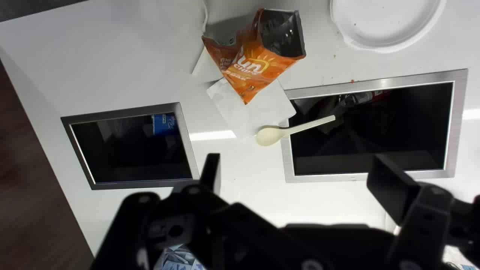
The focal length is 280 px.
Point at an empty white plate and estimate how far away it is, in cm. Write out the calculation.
Location: (386, 22)
Edges: (336, 26), (432, 26)
Span in the image = 432 − 336 = 96 px
True span ≈ 13.1 cm
Depth = focal length × true span ÷ span in the image = 280 × 13.1 ÷ 96 = 38.2 cm
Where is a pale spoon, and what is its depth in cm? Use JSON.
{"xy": [268, 137], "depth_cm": 51.0}
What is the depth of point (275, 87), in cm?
47.4
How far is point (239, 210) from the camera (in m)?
0.095
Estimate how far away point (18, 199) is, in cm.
62.8
